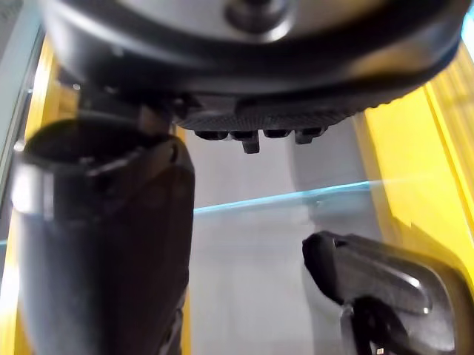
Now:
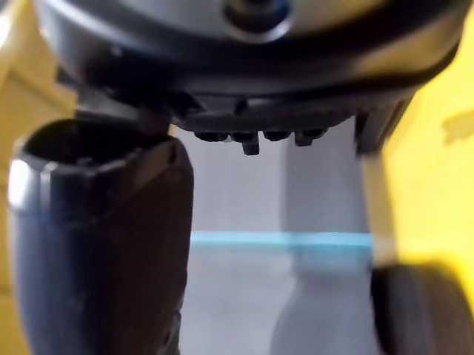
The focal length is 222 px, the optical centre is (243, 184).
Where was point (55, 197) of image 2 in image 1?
on the gripper
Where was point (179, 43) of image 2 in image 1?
on the gripper
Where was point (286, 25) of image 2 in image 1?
moved
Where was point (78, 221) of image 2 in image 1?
on the gripper
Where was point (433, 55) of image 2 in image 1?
on the gripper
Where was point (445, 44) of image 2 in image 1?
on the gripper
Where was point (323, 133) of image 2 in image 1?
on the gripper
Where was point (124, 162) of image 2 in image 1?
on the gripper
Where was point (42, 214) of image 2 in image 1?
on the gripper
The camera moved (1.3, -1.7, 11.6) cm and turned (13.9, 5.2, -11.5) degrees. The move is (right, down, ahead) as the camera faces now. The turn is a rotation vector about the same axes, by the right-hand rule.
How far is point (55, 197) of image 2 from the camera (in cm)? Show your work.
Match in image 1: it moves with the camera, so can't triangulate
Depth by eye ≈ 4.0 cm
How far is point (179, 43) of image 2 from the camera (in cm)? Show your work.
Match in image 1: it moves with the camera, so can't triangulate
Depth by eye ≈ 4.7 cm
